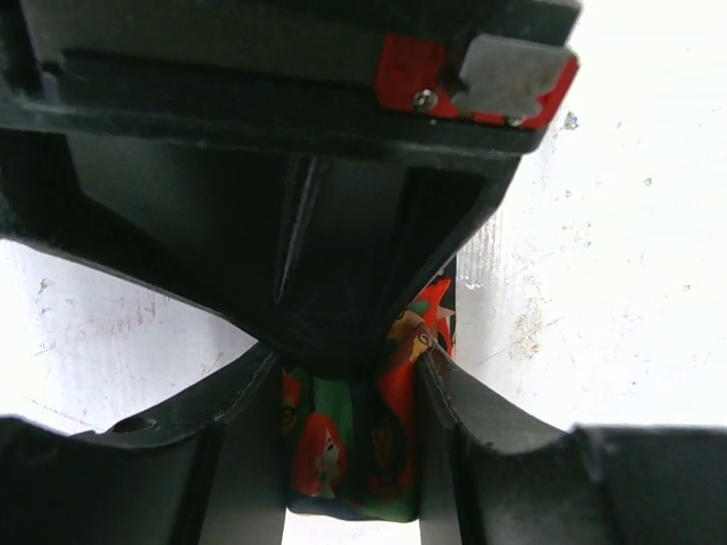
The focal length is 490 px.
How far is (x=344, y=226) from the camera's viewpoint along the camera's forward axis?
0.081 meters

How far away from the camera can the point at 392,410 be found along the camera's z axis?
10.8 centimetres

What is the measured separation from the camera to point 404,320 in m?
0.120

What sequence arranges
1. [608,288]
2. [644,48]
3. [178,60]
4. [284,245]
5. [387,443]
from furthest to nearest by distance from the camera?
[608,288], [644,48], [387,443], [284,245], [178,60]

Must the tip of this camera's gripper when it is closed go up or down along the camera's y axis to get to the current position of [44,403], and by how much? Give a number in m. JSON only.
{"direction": "down", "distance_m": 0.023}

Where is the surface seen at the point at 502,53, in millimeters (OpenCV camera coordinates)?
(12, -19, 43)

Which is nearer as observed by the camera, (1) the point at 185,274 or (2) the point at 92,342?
(1) the point at 185,274

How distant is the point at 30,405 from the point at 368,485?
11.6cm

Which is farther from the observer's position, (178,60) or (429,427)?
(429,427)

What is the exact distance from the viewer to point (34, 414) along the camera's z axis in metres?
0.156

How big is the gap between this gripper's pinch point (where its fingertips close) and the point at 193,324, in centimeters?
4.9

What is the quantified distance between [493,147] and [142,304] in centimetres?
12.5

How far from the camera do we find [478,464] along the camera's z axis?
53 mm

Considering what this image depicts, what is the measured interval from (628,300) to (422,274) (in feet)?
0.356

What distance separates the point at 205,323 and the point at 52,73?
4.51 inches

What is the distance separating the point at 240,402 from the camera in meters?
0.086

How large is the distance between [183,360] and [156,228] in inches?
3.47

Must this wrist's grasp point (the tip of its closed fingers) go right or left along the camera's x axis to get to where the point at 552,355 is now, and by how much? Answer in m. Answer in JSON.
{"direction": "right", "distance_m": 0.066}

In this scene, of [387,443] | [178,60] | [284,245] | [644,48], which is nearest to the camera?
[178,60]

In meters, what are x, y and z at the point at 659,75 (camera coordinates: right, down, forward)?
(0.084, -0.056, 0.137)

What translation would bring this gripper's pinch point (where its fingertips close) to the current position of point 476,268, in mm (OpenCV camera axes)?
(38, -20, 2)

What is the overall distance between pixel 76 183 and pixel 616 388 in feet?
0.562

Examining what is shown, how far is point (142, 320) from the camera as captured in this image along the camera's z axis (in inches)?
5.85

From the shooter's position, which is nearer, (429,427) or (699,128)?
(429,427)

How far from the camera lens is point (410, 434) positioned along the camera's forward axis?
0.353ft

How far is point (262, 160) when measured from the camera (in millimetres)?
69

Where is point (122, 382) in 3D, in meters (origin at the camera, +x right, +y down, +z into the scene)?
(-0.076, 0.034, 0.154)
